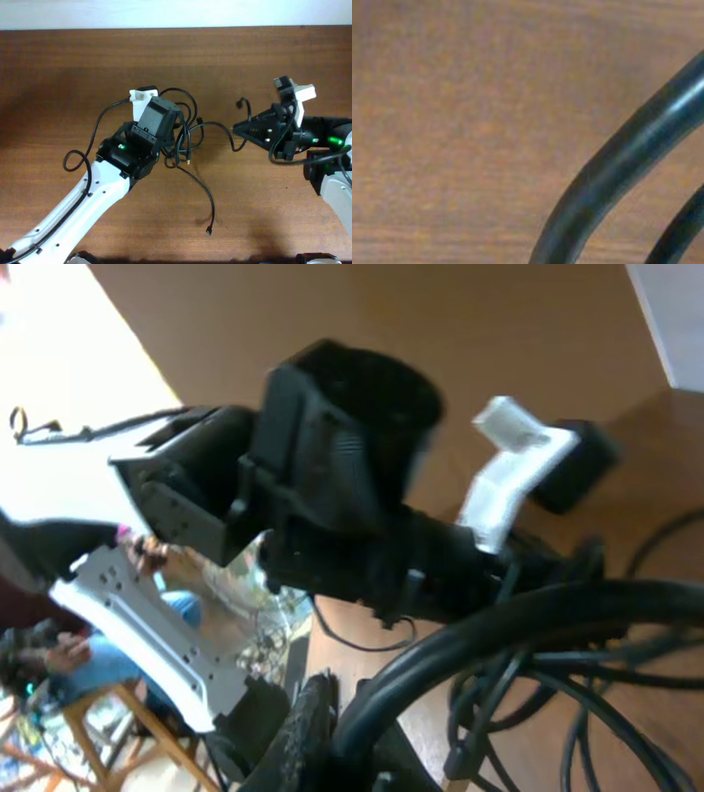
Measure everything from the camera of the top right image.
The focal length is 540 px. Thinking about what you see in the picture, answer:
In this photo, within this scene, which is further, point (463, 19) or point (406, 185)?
point (463, 19)

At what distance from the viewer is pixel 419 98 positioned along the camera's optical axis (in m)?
0.294

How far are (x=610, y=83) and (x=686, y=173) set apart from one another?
0.213 feet

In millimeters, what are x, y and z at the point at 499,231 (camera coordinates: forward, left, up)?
(275, 15, -51)

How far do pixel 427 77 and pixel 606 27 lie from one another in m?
0.107

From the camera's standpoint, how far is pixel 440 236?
273 millimetres

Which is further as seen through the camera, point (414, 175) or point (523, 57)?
point (523, 57)

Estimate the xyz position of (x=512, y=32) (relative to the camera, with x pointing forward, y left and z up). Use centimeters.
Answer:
(31.0, 0.9, 5.7)

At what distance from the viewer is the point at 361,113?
0.289 m

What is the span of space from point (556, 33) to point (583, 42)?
16mm

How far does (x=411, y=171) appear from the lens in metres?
0.282

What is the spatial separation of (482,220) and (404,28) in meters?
0.117

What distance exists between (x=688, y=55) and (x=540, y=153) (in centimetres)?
10.6

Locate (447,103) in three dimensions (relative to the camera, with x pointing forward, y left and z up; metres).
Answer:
(0.295, 0.044, 0.015)

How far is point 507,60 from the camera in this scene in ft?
0.999

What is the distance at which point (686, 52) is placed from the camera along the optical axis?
1.029 ft

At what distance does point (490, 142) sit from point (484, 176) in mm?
19

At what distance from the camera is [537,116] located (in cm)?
29.6

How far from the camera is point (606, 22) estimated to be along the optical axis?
1.038 ft

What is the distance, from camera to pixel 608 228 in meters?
0.280
